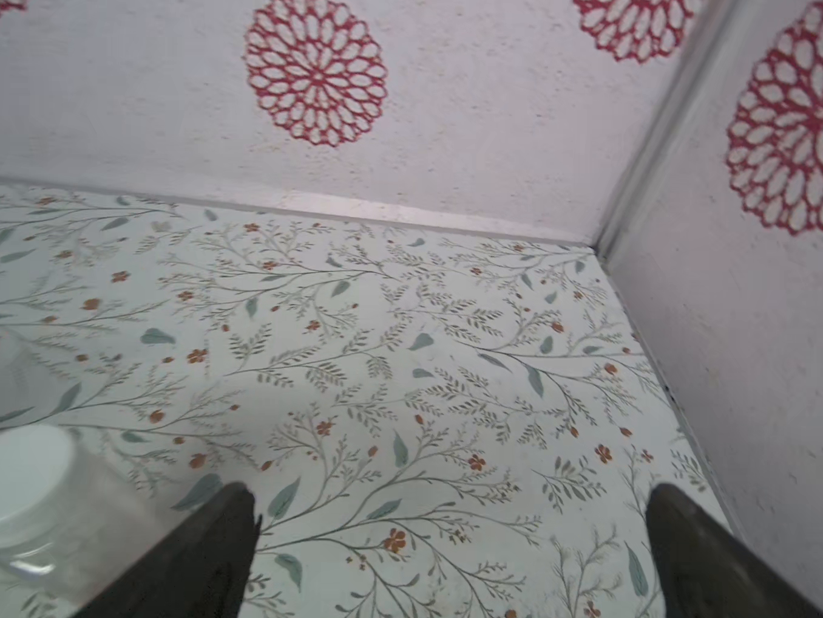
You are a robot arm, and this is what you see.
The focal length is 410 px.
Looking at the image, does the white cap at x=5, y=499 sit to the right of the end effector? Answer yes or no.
no
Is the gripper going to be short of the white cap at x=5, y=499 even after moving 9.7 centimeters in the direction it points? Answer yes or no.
no
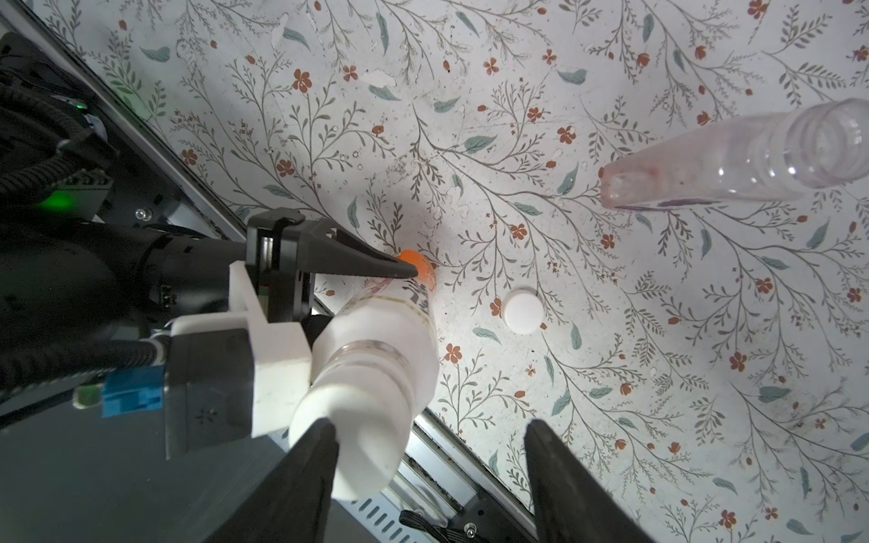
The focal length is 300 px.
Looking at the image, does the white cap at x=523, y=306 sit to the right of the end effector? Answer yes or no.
yes
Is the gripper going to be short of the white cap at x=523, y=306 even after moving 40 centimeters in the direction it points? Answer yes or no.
no
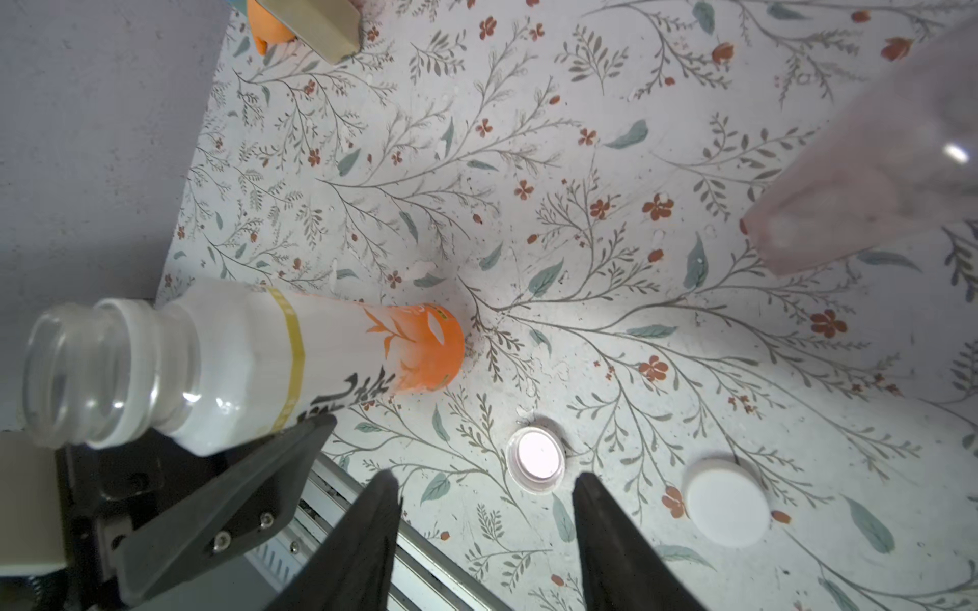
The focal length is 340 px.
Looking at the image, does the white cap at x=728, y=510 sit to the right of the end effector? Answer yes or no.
yes
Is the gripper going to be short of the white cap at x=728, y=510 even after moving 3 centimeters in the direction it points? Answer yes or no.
yes
